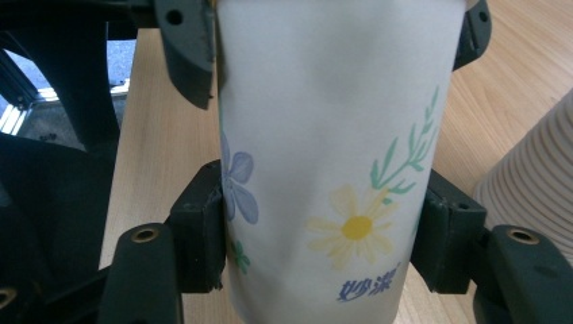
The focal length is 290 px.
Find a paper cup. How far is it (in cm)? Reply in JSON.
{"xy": [335, 68], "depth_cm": 5.1}
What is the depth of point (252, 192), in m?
0.066
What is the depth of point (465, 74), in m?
0.293
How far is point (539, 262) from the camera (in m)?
0.056
